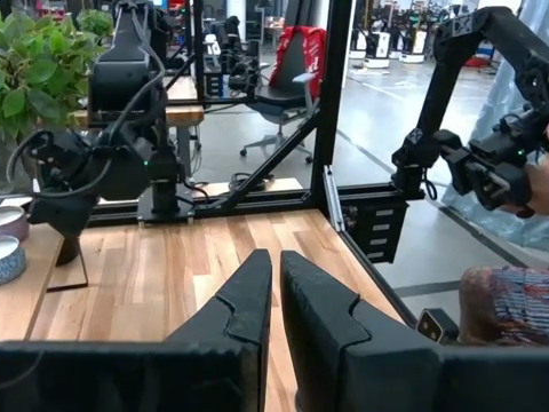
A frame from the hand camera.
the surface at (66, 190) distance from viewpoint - 42cm.
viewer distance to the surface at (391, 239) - 106cm.
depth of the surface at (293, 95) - 397cm.
